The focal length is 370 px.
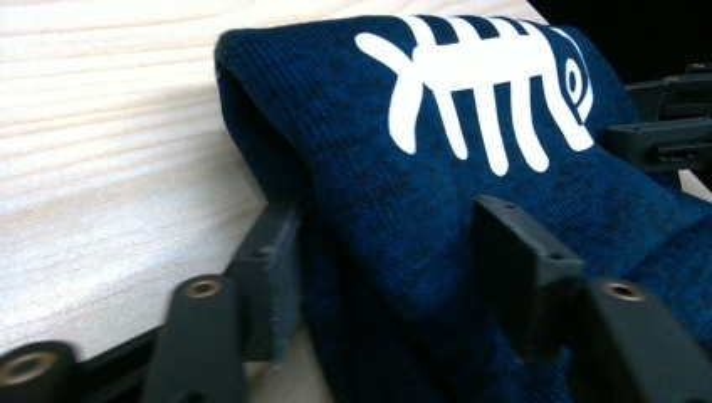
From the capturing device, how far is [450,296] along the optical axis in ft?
0.251

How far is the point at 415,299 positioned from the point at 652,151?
0.161 m

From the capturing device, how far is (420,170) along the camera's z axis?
0.266 ft

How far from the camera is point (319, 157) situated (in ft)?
0.246

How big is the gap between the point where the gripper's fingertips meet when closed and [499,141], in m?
0.047

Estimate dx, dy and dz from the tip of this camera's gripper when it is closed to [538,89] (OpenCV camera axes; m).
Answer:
(0.059, -0.050, 0.024)

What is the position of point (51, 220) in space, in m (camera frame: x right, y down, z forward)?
(-0.080, 0.005, 0.094)

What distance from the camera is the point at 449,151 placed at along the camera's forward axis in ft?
0.318

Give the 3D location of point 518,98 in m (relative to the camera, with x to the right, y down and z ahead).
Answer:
(0.059, -0.038, 0.131)

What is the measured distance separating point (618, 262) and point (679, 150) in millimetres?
99

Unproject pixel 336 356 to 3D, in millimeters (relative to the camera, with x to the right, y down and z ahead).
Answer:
(-5, 38, 89)

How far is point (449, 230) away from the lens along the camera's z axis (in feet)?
0.263

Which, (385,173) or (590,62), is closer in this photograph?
(385,173)

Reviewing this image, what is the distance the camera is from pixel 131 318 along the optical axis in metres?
0.091

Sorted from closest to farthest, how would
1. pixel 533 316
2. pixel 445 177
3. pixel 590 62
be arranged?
pixel 533 316, pixel 445 177, pixel 590 62

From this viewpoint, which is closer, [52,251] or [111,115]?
[52,251]

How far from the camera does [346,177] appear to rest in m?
0.076

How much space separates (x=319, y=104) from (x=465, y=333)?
60mm

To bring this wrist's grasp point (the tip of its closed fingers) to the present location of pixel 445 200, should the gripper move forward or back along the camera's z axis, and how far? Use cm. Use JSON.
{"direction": "back", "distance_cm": 3.1}

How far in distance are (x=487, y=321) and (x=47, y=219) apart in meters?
0.113

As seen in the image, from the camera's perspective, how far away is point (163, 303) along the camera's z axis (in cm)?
9.5

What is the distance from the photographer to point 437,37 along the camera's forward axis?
11.4 cm

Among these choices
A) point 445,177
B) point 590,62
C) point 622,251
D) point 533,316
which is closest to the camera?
point 533,316

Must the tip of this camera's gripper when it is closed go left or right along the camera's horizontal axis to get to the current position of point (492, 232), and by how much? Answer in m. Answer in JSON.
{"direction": "right", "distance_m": 0.021}

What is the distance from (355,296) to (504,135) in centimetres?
7.8

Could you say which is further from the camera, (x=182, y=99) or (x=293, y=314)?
(x=182, y=99)

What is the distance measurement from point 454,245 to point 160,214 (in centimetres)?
8.3
